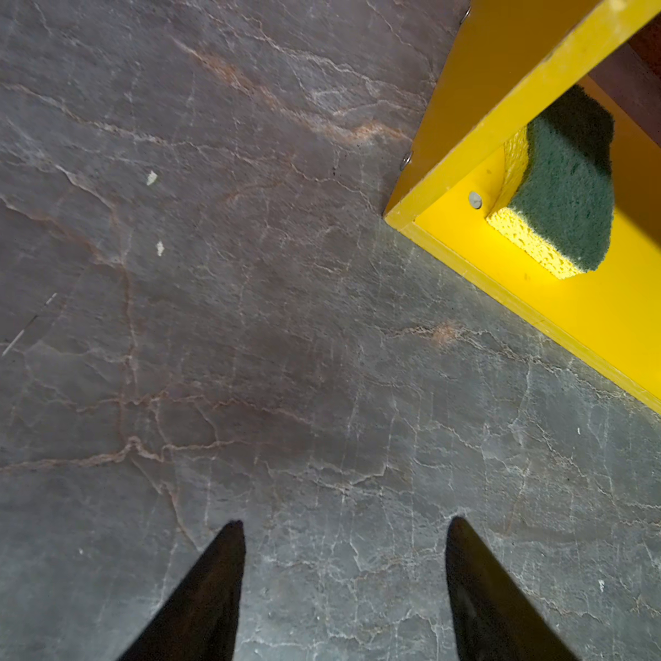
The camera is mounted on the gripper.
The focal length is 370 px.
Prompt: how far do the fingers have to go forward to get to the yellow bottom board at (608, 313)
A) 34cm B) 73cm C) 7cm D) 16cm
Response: D)

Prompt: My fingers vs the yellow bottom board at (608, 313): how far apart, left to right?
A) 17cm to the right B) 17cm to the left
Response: A)

